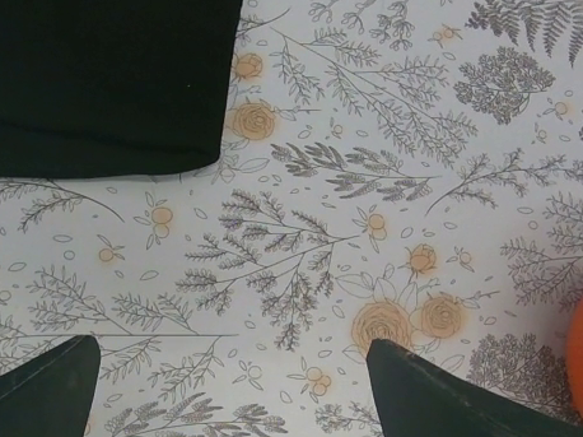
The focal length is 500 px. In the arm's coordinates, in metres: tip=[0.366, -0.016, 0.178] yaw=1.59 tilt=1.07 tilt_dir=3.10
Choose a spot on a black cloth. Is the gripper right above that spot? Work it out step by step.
Black cloth: at (8, 78)
Where the gripper would land: (207, 368)
Offset right in the image ≈ -0.127 m
Offset up in the image ≈ 0.172 m
Image right, in the arm's axes = (cos(yaw), sin(yaw)) = (cos(1.59), sin(1.59)) = (-0.019, 1.000)
Image up, in the arm's axes = (-sin(yaw), cos(yaw)) = (-1.000, -0.019)
Move = offset right × image right + offset up × image up = -0.127 × (-0.019, 1.000) + 0.172 × (-1.000, -0.019) = (-0.170, -0.130) m
Target = tip + move = (0.366, -0.016) + (-0.170, -0.130) = (0.196, -0.146) m
Length of the move = √((-0.170)² + (-0.130)²) = 0.214 m
Lined up (within 0.02 m)? 0.214 ≥ 0.02, so no
